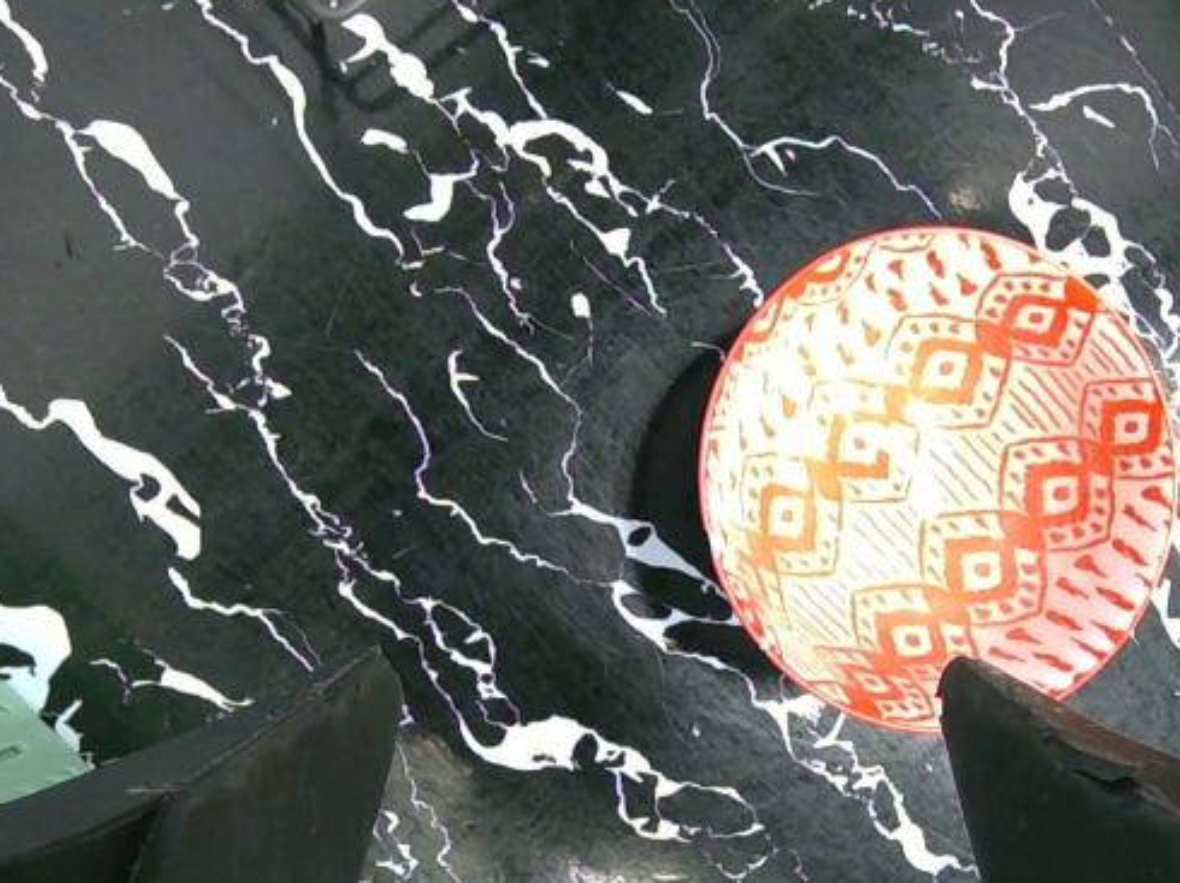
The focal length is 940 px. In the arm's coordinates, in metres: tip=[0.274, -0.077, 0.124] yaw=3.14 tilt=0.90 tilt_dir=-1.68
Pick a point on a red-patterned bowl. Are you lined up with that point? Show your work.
Red-patterned bowl: at (940, 475)
Where the gripper would land, going straight down: (620, 635)
Error right in the image ≈ 0.088 m
Error up in the image ≈ 0.046 m
Image right, in the arm's axes = (cos(yaw), sin(yaw)) = (cos(3.14), sin(3.14)) = (-1.000, 0.002)
Image up, in the arm's axes = (-sin(yaw), cos(yaw)) = (-0.002, -1.000)
Move = error right · image right + error up · image up = 0.088 · (-1.000, 0.002) + 0.046 · (-0.002, -1.000) = (-0.088, -0.046) m
Goal = tip + move = (0.274, -0.077) + (-0.088, -0.046) = (0.186, -0.123) m
Length of the move = √((-0.088)² + (-0.046)²) = 0.099 m
Lined up (within 0.02 m)? 0.099 ≥ 0.02, so no
